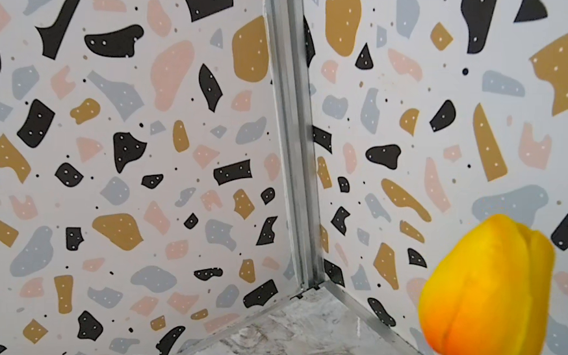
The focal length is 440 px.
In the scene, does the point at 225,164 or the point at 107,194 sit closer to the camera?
the point at 107,194

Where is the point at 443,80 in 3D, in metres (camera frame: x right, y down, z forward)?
(0.129, -0.071, 0.404)

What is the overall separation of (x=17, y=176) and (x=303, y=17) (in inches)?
13.97

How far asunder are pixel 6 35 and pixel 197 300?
0.371m

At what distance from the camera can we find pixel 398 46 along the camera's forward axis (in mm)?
433

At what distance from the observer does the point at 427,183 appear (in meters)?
0.450

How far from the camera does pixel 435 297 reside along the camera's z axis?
131mm

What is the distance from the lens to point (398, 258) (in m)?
0.514

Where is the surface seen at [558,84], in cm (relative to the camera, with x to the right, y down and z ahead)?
(17.9, -5.4, 33.2)

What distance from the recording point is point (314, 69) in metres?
0.542

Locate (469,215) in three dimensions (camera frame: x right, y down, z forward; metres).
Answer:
(0.162, 0.035, 0.420)

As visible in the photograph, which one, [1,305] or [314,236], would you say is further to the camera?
[314,236]

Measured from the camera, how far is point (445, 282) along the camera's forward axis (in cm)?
13.0

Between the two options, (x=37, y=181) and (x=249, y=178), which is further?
(x=249, y=178)

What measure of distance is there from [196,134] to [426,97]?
25.3cm

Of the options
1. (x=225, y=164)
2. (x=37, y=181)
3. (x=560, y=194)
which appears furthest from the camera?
(x=225, y=164)

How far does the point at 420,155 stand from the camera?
446 millimetres

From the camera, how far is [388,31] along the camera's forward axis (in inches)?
17.28

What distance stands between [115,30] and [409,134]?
0.311 meters

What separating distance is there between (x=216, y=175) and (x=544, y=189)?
0.342 metres

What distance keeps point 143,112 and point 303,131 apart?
7.92 inches

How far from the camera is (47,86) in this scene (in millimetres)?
432

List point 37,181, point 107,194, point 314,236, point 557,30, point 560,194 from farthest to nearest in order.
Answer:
point 314,236 → point 107,194 → point 37,181 → point 560,194 → point 557,30
